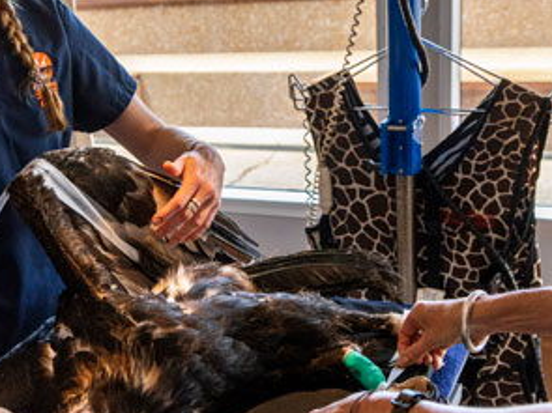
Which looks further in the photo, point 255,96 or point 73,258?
point 255,96

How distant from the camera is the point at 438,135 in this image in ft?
8.25

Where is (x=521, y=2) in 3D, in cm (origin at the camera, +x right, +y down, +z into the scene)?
(70, -58, 258)

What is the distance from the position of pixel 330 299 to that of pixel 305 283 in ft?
0.19

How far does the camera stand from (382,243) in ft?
6.39

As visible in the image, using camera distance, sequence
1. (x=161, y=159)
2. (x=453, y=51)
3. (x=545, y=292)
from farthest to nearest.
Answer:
(x=453, y=51)
(x=161, y=159)
(x=545, y=292)

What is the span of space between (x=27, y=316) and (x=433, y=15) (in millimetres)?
1532

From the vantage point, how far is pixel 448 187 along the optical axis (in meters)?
1.85

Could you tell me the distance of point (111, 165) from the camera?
1.32 meters

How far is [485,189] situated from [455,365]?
633 millimetres

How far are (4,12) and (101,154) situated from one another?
286mm

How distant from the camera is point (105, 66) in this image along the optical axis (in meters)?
1.52

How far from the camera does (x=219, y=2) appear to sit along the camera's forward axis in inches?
120

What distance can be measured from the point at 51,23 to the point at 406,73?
2.06ft

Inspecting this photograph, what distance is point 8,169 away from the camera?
132 cm

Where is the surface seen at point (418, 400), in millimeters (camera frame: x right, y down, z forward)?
(132, 183, 847)

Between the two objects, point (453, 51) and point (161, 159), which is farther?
point (453, 51)

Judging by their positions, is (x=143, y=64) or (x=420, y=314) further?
(x=143, y=64)

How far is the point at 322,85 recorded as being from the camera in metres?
1.91

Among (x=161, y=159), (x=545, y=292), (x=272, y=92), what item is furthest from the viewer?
(x=272, y=92)

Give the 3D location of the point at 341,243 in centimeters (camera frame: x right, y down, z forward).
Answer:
(14, 8, 200)

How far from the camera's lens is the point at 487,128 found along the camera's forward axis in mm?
1801

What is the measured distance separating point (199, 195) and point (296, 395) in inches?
14.8
